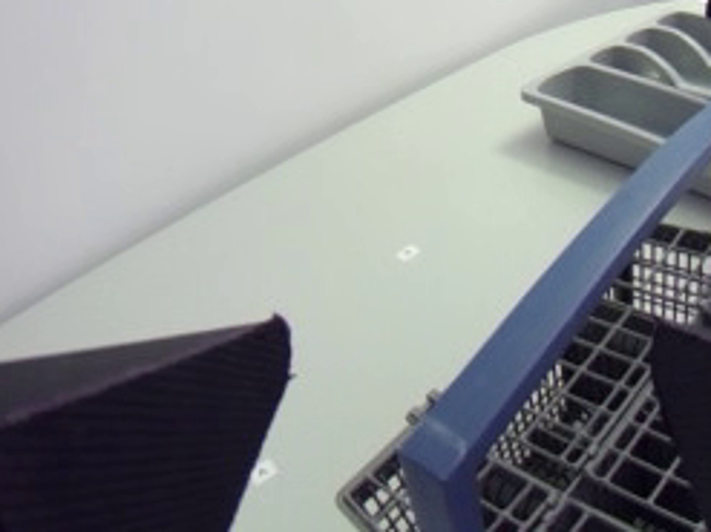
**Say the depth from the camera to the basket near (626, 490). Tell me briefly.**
It's about 8.4 in away.

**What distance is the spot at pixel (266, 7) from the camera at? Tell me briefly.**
Around 27.3 in.

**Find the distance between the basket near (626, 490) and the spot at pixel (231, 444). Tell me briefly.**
Looks like 7.0 in.

